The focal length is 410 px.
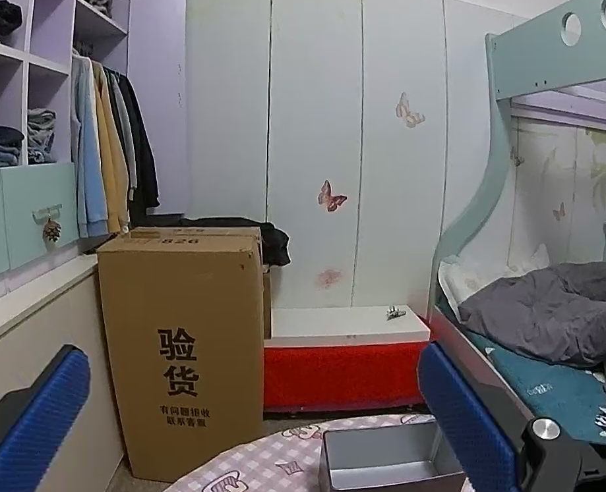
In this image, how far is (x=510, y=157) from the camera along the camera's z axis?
1735 millimetres

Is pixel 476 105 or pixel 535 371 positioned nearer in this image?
pixel 535 371

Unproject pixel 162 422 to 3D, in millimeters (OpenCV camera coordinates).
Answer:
(-416, 548, 1114)

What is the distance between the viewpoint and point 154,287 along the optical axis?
101.5cm

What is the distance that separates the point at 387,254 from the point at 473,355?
60.9cm

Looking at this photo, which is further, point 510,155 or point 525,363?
point 510,155

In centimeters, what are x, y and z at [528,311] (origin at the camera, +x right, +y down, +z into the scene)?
(86.9, 25.2, 137.8)

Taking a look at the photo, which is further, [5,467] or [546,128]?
[546,128]

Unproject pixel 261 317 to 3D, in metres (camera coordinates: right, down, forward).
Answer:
(-0.110, 0.192, 1.089)

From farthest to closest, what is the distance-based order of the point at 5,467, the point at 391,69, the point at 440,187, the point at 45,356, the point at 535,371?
the point at 440,187 > the point at 391,69 > the point at 535,371 > the point at 45,356 > the point at 5,467

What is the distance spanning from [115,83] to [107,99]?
6.15 inches

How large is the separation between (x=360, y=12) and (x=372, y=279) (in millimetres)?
1191

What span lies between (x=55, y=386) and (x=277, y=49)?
5.646ft

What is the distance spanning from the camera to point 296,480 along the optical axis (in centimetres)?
41.8

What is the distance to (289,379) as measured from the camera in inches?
58.83

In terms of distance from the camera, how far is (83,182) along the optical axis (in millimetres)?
1071

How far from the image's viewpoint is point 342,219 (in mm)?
1752

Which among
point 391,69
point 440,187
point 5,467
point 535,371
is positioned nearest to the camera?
point 5,467

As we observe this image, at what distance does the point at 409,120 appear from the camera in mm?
1678

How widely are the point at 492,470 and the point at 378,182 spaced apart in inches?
67.41

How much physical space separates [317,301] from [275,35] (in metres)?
1.181

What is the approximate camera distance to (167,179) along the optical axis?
1570 millimetres

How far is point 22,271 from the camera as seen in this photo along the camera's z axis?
0.821 metres
